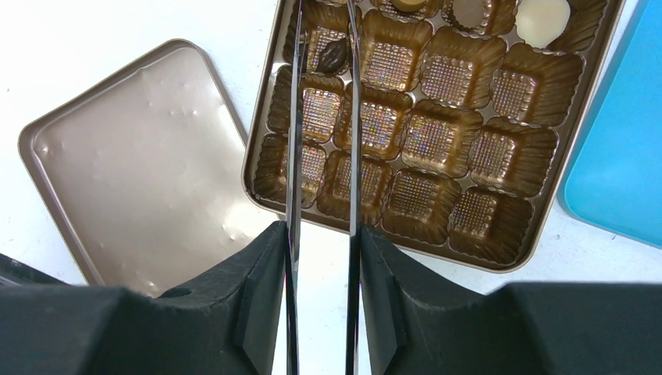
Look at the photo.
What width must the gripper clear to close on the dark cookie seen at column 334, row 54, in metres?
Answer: 0.018
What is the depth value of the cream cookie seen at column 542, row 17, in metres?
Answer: 0.207
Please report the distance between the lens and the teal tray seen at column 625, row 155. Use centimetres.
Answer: 23.3
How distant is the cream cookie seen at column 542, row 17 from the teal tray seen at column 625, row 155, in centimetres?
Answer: 11.5
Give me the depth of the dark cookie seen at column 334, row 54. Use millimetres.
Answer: 239
